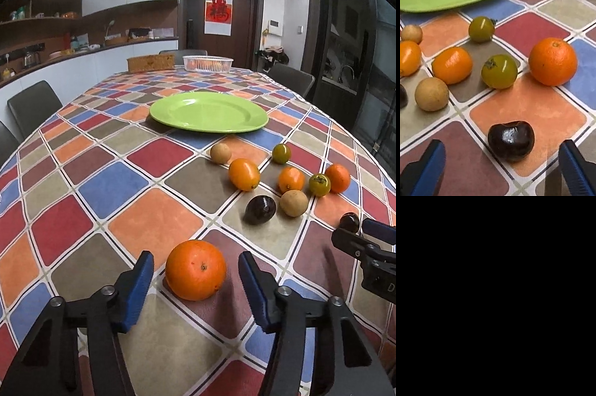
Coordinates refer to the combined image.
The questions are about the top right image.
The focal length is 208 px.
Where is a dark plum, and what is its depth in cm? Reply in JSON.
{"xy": [511, 136], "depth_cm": 12.0}
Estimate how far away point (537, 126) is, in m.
0.146
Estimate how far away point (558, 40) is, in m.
0.158
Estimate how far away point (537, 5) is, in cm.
26.5
